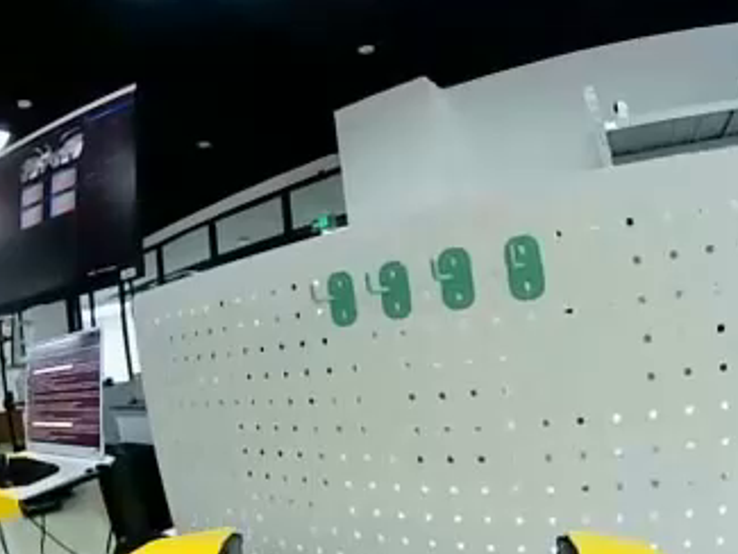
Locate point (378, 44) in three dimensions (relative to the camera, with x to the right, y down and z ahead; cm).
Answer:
(4.2, -140.7, 266.1)

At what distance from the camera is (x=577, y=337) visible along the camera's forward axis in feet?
0.982

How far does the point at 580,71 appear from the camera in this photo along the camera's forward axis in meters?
2.554

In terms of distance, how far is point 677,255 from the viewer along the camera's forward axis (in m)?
0.264

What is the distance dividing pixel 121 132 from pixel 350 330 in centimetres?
61.4

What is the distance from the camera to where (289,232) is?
4.340 metres

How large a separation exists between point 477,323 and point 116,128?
72.1 cm

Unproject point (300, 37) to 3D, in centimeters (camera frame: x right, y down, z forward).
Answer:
(-40.5, -140.1, 254.0)

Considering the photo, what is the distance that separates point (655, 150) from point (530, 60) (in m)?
1.069

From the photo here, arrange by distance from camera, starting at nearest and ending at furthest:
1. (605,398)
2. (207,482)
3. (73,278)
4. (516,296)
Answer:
1. (605,398)
2. (516,296)
3. (207,482)
4. (73,278)

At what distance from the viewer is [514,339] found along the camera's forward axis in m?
0.323

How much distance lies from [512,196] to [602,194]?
0.064 metres

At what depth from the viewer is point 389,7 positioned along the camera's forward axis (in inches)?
92.57

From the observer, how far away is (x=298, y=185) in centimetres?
419.2

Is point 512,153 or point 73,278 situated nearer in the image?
point 73,278

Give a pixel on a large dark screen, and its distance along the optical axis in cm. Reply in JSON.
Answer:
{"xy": [46, 221], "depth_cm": 74.5}

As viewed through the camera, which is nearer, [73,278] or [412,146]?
[73,278]

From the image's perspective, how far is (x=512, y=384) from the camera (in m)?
0.323
